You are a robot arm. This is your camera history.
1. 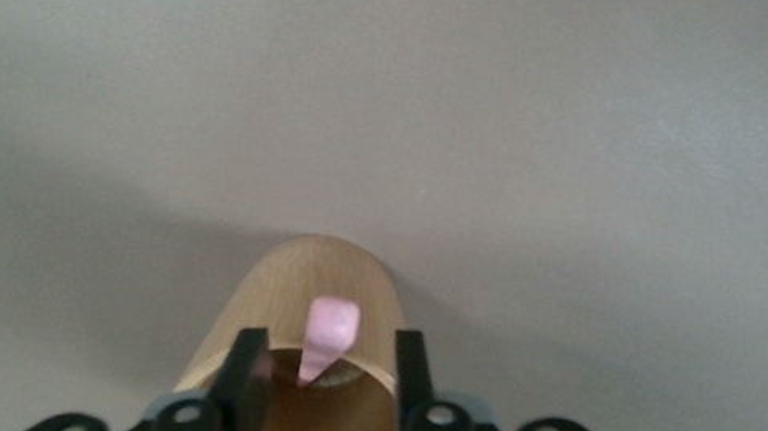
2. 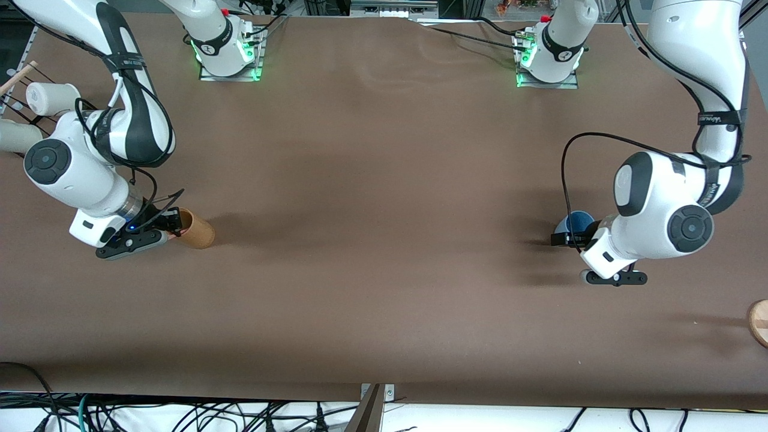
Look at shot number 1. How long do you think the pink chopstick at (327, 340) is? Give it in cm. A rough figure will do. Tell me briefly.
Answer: It's about 2 cm long.
